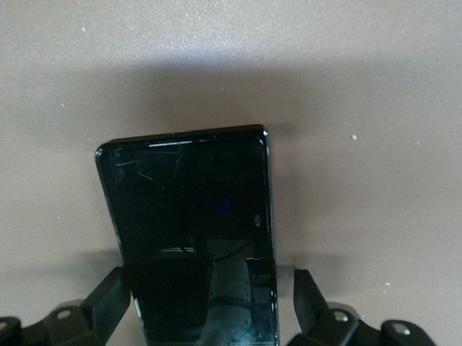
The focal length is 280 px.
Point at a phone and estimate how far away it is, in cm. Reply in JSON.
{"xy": [188, 194], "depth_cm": 11.8}
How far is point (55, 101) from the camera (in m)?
0.11
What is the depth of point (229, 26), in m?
0.10
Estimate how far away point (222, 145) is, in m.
0.11
